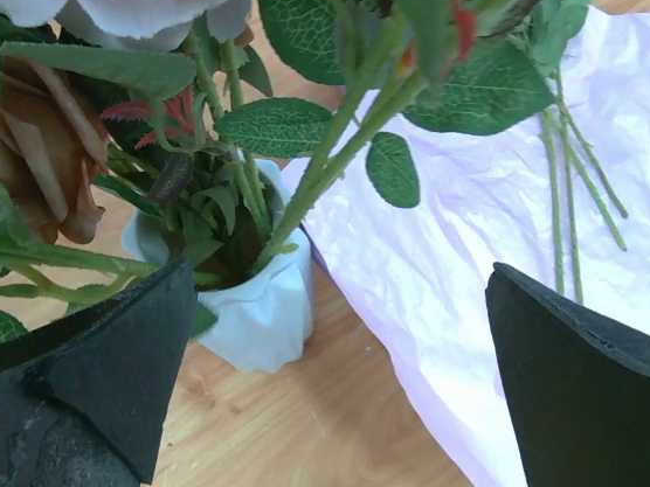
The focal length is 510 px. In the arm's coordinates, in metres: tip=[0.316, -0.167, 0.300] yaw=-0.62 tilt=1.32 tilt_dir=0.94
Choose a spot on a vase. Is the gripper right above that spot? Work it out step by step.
Vase: at (269, 328)
Where the gripper would land: (328, 381)
Error right in the picture ≈ -0.031 m
Error up in the picture ≈ 0.005 m
Picture right, in the arm's axes = (cos(yaw), sin(yaw)) = (cos(-0.62), sin(-0.62)) = (0.814, -0.581)
Picture up, in the arm's axes = (-sin(yaw), cos(yaw)) = (0.581, 0.814)
Move = error right × picture right + error up × picture up = -0.031 × (0.814, -0.581) + 0.005 × (0.581, 0.814) = (-0.022, 0.022) m
New position = tip + move = (0.316, -0.167) + (-0.022, 0.022) = (0.294, -0.145) m
Length of the move = √((-0.022)² + 0.022²) = 0.031 m
Lined up (within 0.02 m)? 0.031 ≥ 0.02, so no
